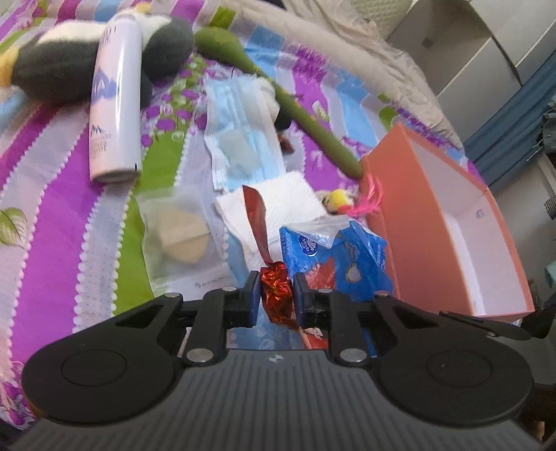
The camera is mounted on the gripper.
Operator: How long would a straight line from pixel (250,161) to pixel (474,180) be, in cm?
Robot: about 49.9 cm
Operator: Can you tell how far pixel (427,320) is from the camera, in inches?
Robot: about 2.7 in
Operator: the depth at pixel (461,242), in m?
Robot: about 0.498 m
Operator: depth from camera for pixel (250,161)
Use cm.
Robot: about 32.8 cm
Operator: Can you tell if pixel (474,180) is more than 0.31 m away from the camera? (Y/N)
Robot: Y
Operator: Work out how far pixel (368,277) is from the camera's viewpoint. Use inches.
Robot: about 6.5 in
